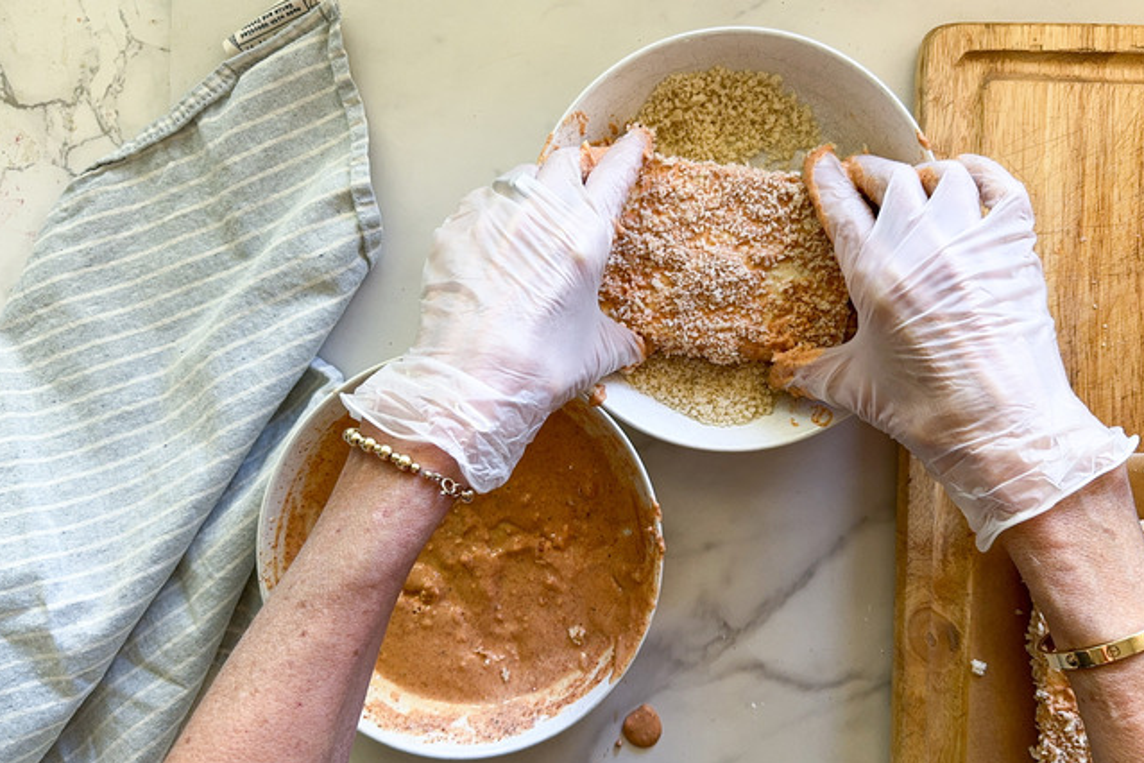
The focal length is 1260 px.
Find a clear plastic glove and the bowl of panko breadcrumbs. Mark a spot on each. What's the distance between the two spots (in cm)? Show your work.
Clear plastic glove: at (955, 334), depth ≈ 53.9 cm
Bowl of panko breadcrumbs: at (729, 224), depth ≈ 57.7 cm
Gap across the image ≈ 10.7 cm
Depth gap = 57.7 - 53.9 = 3.8 cm
Total distance = √(gap across the image² + depth gap²) = √(10.7² + 3.8²) = 11.4 cm
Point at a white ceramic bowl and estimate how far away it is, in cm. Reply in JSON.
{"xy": [840, 124], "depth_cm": 60.6}
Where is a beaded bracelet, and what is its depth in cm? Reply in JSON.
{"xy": [409, 464], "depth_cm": 51.3}
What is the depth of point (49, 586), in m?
0.614
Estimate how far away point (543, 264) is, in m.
0.540
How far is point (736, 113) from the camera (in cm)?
60.2
